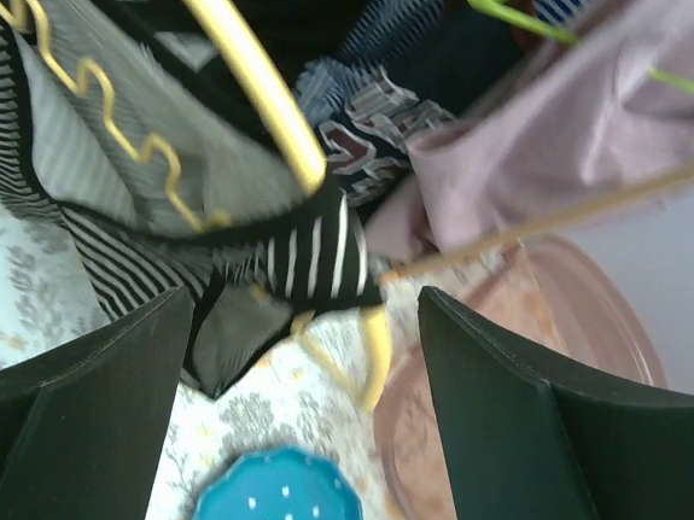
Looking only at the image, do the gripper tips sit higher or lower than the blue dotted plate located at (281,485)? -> Higher.
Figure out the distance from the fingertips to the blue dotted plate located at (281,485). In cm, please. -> 41.7 cm.
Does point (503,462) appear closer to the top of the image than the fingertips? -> No.
